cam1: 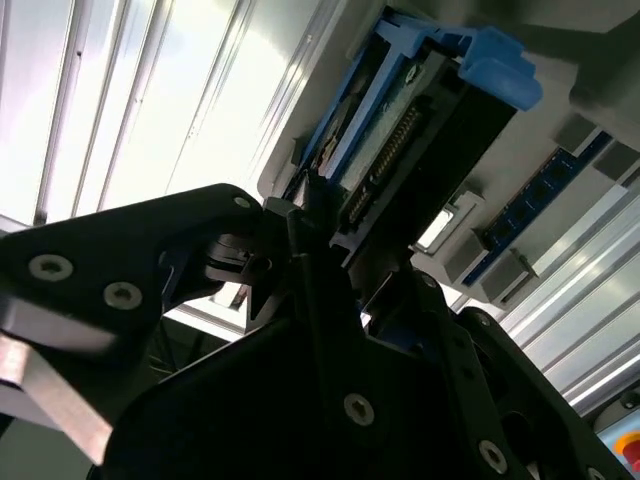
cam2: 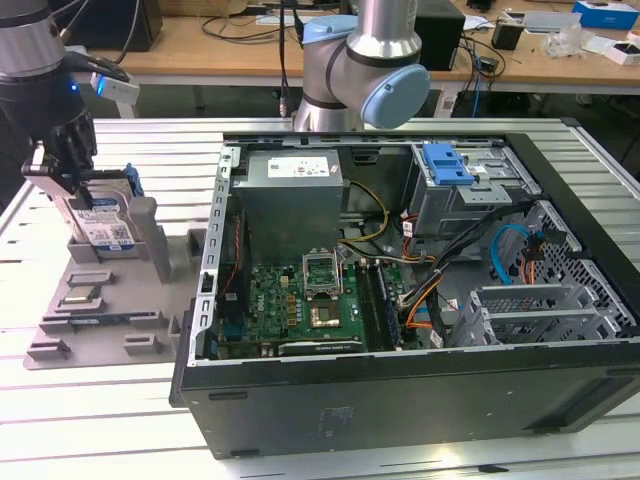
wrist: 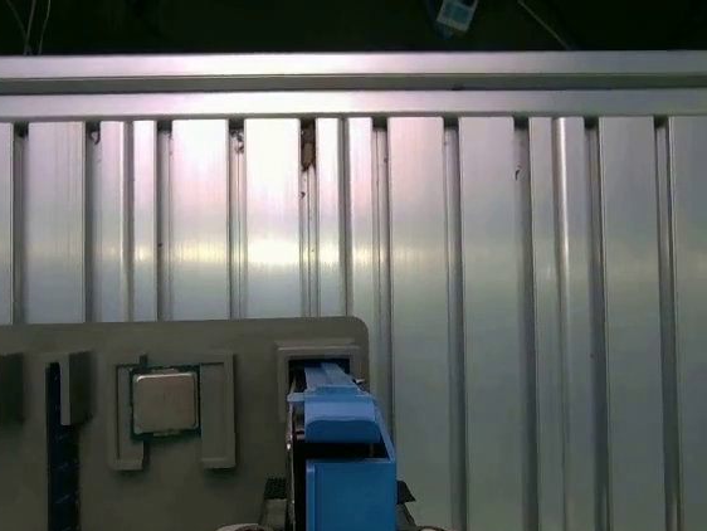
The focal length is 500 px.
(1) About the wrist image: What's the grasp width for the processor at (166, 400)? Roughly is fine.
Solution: 3 centimeters
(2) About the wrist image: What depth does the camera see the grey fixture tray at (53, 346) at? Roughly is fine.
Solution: 26 centimeters
